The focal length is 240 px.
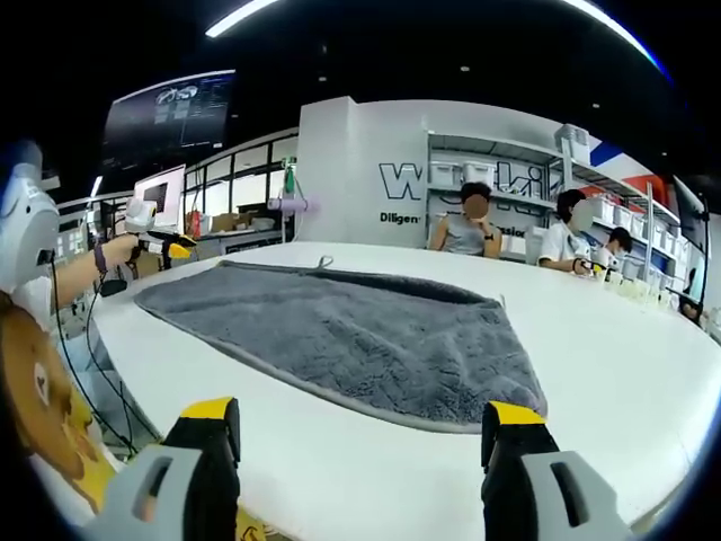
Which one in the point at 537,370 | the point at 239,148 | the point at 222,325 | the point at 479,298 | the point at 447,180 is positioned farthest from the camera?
the point at 239,148

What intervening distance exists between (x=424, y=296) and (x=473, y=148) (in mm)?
2913

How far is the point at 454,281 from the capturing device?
21.91 inches

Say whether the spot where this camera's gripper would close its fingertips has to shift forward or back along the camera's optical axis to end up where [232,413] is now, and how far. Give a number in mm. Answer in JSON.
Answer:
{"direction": "back", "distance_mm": 43}

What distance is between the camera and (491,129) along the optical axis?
2.361 meters

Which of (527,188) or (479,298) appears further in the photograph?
(527,188)

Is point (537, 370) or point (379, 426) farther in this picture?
point (537, 370)

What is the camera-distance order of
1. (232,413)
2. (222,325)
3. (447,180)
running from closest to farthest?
(232,413) → (222,325) → (447,180)

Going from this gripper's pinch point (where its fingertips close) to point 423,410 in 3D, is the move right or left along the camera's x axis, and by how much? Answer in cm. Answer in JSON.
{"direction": "right", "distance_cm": 3.4}

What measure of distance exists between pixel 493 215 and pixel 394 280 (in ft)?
9.282

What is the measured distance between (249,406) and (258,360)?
6.0cm

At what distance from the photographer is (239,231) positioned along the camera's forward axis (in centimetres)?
251.7

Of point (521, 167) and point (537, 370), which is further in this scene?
point (521, 167)

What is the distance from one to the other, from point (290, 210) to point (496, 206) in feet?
8.637

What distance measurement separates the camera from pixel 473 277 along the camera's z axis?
0.601m

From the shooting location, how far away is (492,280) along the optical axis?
23.10 inches

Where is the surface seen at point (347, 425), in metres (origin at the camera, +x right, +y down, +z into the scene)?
(-0.011, 0.099, 0.154)

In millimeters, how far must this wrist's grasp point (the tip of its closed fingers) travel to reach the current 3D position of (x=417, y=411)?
55

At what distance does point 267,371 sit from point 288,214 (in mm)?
3181

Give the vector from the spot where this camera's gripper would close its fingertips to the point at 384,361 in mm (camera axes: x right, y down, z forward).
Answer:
(10, 13, 93)

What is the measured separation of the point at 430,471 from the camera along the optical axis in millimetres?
112

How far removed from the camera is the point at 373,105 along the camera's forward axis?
8.916ft

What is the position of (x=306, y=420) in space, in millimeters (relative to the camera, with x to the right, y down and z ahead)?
(-42, 98, 155)

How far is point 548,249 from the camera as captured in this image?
1.270 metres

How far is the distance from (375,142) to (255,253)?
2.832 meters

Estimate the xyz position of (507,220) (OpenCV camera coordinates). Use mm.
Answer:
(1852, -896, 2536)

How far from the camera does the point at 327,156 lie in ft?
9.850
